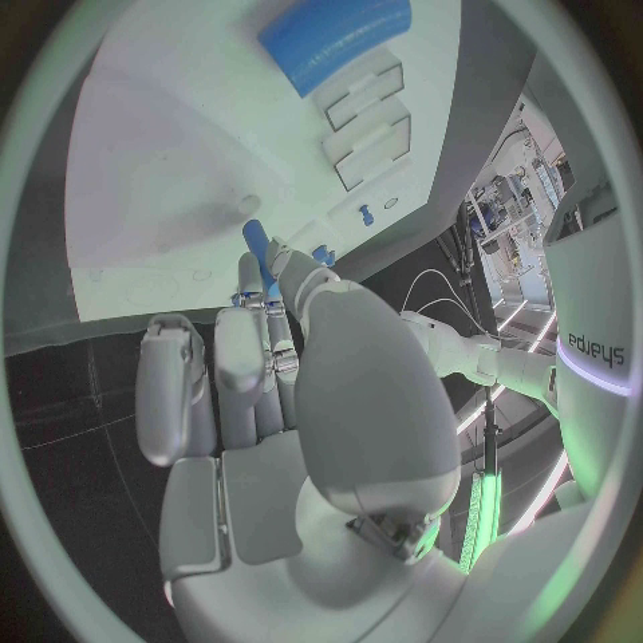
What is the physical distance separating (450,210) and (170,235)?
589 mm

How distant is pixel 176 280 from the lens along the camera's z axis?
16.5 centimetres

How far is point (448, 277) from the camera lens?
0.625 meters

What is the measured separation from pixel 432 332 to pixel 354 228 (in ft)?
0.854

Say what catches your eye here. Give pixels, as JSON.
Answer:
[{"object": "slim blue peg", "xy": [256, 249]}]

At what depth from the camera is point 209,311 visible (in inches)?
11.42

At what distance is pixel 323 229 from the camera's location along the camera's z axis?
223mm

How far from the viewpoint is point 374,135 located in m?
0.100

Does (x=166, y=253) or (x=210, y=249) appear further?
(x=210, y=249)

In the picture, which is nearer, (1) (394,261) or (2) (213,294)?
(2) (213,294)

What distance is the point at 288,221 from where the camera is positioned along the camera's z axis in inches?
7.04

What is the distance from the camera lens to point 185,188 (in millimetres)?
88

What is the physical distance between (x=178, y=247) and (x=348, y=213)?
0.191 meters

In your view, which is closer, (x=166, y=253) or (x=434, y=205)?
(x=166, y=253)

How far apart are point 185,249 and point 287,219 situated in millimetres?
102

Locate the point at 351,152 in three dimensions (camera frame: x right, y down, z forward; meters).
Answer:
(0.026, -0.097, 0.107)

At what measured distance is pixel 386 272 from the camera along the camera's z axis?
0.701 metres

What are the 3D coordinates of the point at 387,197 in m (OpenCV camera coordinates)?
(0.096, -0.131, 0.207)
